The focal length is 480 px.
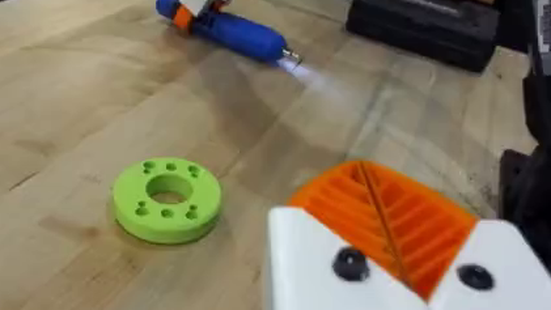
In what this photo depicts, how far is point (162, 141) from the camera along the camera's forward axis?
0.47 m

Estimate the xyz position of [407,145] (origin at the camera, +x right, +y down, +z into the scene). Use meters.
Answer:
(0.148, -0.010, 0.545)

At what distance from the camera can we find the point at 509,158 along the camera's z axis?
1.754ft

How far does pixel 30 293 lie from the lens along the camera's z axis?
1.013ft

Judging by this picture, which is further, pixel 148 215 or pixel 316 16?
pixel 316 16

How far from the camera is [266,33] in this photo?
2.093 ft

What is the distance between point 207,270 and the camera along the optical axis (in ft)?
1.16

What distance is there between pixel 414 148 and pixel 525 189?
0.421 ft

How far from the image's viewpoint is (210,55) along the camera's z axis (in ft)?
2.08

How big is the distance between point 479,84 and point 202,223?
1.718 feet

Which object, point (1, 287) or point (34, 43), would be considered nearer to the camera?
point (1, 287)

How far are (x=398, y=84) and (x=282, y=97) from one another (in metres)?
0.19

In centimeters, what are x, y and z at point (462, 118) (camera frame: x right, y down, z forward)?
(23.7, -4.7, 62.1)

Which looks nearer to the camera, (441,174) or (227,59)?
(441,174)

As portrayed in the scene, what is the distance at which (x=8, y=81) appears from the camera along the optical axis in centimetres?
49.9

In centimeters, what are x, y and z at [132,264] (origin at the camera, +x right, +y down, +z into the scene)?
(-10.4, 8.0, 34.3)

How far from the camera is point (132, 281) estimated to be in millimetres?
332

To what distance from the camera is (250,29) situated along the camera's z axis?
2.107ft

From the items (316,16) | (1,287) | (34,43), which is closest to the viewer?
(1,287)

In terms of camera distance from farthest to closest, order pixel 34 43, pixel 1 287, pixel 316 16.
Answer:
pixel 316 16 > pixel 34 43 > pixel 1 287

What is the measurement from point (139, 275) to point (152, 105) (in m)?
0.23

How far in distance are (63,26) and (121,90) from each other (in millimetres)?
179

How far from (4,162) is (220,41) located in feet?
1.13
